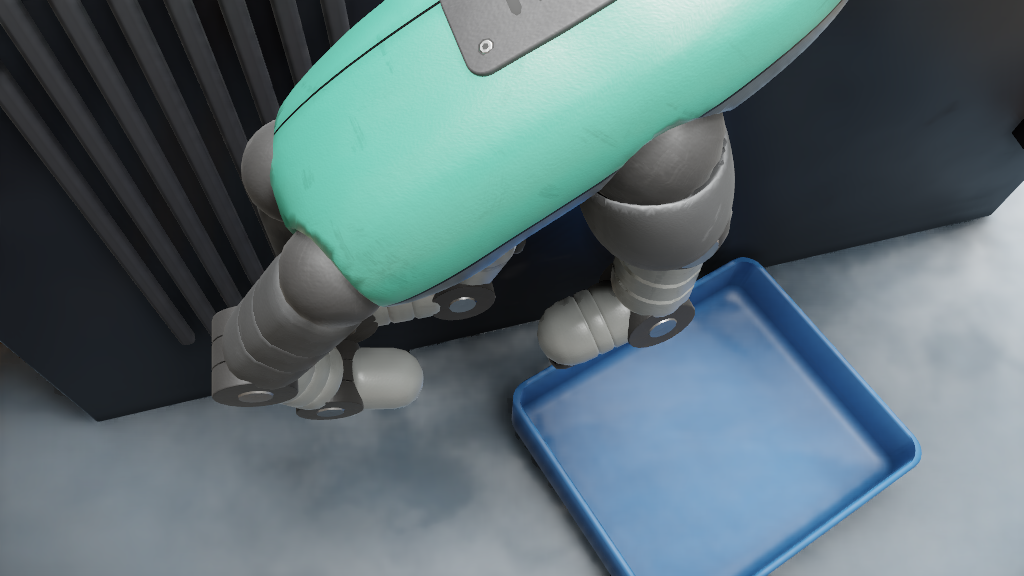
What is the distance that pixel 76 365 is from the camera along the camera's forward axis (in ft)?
1.071

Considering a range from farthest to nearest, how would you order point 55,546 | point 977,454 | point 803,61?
point 977,454
point 55,546
point 803,61

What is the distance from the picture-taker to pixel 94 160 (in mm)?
229

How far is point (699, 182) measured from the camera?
0.541 ft

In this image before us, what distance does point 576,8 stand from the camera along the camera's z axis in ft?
0.473

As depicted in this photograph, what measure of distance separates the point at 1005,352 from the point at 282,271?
0.379 m

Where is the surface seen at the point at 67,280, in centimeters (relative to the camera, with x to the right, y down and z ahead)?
(-15.2, -0.3, 27.8)

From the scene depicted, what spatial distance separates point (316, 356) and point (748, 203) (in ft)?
0.765

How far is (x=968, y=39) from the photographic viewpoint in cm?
29.8

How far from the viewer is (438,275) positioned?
163 millimetres

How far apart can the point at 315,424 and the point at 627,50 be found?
0.280 m

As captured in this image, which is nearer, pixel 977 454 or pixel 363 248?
pixel 363 248

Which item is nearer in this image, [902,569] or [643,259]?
[643,259]

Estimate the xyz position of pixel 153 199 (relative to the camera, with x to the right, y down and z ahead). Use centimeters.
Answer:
(-11.2, -2.8, 25.5)

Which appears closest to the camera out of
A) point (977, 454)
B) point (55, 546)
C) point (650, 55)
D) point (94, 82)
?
point (650, 55)

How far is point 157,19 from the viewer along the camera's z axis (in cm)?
20.0

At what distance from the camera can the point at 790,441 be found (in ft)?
1.234

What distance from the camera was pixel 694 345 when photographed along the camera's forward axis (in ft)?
1.309

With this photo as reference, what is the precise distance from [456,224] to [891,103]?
239mm

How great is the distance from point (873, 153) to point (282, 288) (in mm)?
279

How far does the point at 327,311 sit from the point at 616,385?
24.2 centimetres

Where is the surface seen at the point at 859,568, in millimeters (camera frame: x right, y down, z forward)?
(150, 121, 352)

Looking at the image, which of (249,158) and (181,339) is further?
(181,339)
